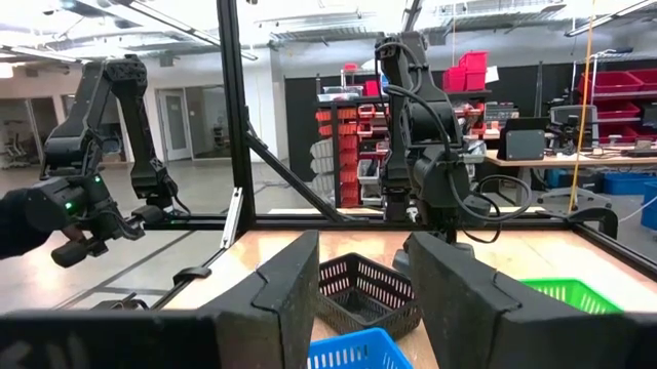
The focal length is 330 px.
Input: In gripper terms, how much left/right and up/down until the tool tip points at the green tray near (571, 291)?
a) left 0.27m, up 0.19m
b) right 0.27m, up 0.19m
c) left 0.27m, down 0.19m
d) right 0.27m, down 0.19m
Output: d)
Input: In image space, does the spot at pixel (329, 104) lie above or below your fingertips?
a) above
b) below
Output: a)
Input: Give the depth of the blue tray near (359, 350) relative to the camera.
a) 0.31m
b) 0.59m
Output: a)
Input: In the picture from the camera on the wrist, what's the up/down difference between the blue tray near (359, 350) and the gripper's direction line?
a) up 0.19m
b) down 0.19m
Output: b)
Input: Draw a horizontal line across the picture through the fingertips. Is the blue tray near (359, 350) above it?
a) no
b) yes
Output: a)
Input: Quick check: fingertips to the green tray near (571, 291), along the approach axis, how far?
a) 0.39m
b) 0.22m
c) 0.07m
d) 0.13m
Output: b)
